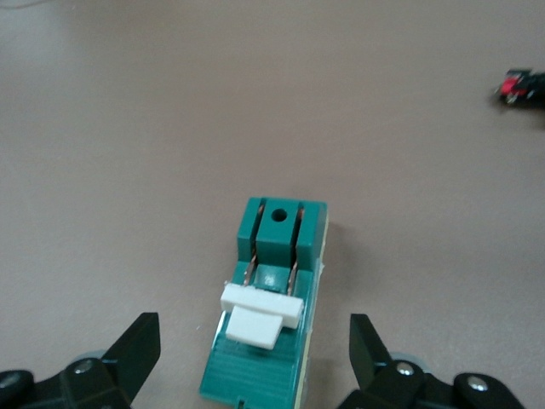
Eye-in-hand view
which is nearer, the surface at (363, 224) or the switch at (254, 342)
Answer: The switch at (254, 342) is closer.
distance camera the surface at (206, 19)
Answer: Roughly 0.442 m.
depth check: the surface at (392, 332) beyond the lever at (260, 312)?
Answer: Yes.
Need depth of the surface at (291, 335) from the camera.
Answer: I'd say 0.158 m.
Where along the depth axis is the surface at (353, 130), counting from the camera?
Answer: I'd say 0.279 m.
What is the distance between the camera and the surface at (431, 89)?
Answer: About 0.296 m from the camera.
